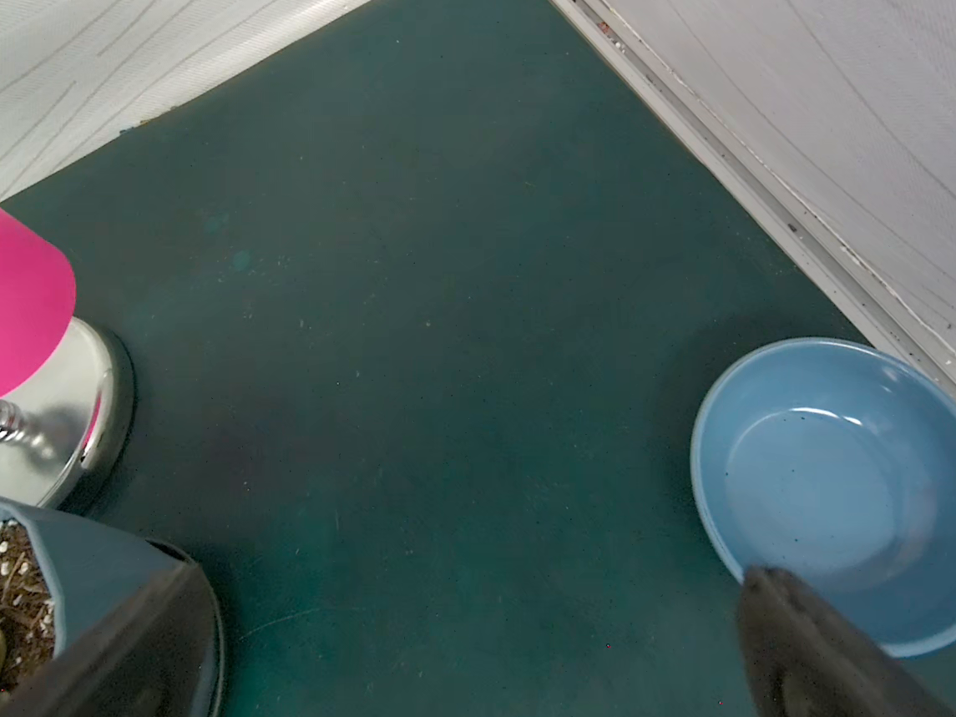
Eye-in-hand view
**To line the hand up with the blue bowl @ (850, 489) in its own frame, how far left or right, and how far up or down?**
18.6 centimetres to the right and 11.2 centimetres down

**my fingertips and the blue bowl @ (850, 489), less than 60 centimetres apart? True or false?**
true

